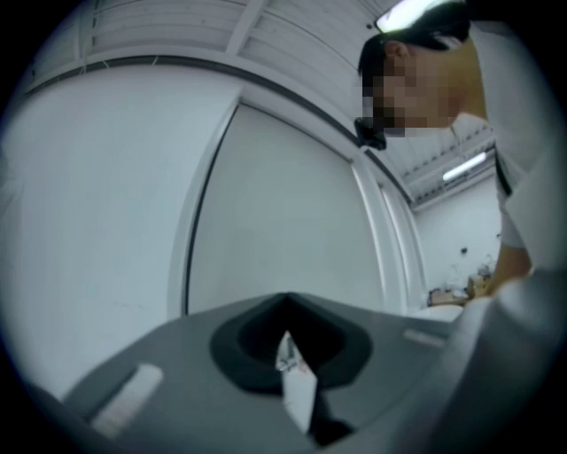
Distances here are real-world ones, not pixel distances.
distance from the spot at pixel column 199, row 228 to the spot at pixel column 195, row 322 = 504 millimetres
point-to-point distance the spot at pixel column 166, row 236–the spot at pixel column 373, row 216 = 1609 millimetres
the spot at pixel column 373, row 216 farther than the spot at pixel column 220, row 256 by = 784 millimetres
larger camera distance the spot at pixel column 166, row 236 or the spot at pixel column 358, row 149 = the spot at pixel column 358, row 149
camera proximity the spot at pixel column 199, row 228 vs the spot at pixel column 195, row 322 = the spot at pixel column 195, row 322
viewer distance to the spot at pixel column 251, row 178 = 682 millimetres
